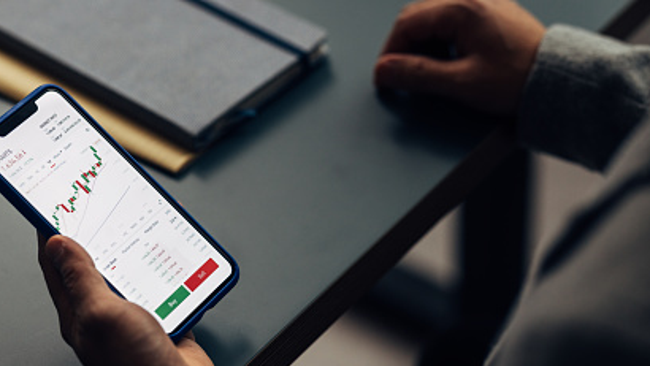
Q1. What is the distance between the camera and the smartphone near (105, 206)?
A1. 739mm

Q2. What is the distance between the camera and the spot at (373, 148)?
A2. 860mm

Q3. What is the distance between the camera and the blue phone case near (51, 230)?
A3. 714mm

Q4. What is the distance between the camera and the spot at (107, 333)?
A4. 681mm

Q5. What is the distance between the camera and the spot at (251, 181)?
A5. 832mm

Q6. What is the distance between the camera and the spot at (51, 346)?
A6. 736mm

